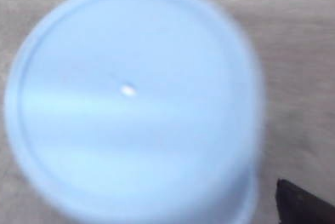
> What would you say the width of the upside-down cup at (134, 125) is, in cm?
Somewhere near 5.5 centimetres.
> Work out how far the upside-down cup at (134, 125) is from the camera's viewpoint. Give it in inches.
It's roughly 3.1 inches from the lens.
